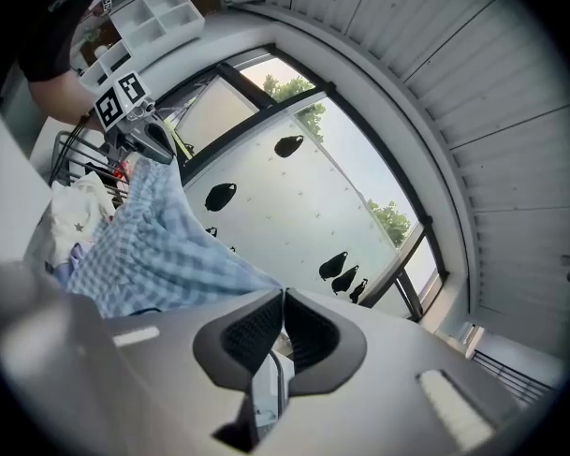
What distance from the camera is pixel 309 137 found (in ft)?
3.34

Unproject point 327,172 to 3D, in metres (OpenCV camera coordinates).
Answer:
(0.331, -0.432, 1.039)

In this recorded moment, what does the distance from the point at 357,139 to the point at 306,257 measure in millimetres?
1147

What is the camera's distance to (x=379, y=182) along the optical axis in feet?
3.62

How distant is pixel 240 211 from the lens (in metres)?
0.97

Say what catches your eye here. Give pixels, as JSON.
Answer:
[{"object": "garment", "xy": [161, 254]}]

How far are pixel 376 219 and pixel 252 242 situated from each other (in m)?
1.04

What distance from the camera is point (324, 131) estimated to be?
1.04m

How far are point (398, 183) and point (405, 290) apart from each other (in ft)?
3.54

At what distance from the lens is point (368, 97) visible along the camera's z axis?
812 millimetres

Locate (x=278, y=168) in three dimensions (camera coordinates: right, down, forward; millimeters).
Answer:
(-49, -443, 996)

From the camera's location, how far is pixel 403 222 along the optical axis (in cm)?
114.3

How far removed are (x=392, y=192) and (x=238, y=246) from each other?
143.3 cm

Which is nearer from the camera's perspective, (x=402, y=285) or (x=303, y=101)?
(x=303, y=101)

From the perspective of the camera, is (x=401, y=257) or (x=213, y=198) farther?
(x=401, y=257)

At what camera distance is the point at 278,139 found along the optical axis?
989mm

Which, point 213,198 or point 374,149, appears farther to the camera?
point 374,149

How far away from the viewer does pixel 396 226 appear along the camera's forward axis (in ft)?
3.71
